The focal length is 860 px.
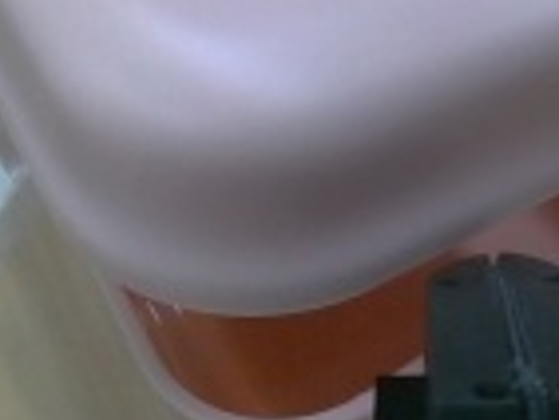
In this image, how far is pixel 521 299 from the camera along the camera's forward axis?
3.73 inches

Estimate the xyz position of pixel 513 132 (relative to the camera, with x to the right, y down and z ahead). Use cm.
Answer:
(2.6, -0.9, 9.5)

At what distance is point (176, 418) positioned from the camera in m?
0.267

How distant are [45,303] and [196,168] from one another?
0.699 ft

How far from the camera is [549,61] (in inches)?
4.12

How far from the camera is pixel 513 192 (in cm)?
9.5

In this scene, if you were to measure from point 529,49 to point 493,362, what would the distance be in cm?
4.2

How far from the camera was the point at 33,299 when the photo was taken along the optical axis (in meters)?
0.305

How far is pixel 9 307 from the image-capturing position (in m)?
0.305

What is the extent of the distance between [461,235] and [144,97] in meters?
0.040

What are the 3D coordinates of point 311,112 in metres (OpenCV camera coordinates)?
(0.004, -0.011, 0.100)

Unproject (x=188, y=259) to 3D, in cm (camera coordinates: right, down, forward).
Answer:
(-1.1, 0.6, 11.1)

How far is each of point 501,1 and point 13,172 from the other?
0.104m

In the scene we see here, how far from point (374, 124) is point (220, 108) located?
1.8 centimetres

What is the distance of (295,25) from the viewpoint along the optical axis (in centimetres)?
10.4

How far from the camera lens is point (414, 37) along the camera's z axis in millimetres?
102

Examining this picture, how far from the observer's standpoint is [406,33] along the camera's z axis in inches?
4.03

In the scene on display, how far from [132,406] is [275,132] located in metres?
0.191
